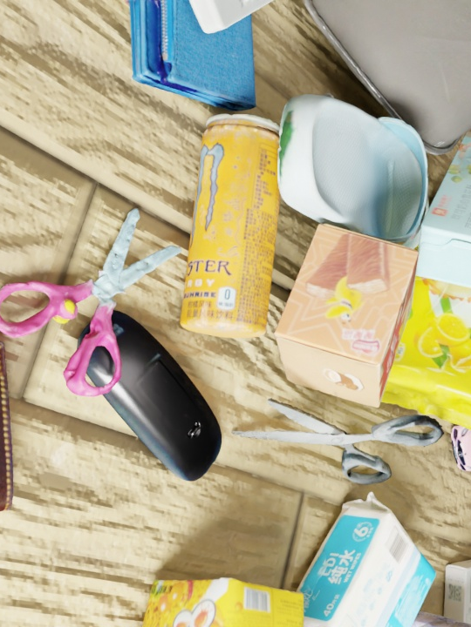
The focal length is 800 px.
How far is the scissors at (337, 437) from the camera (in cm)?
62.3
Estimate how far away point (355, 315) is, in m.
0.55
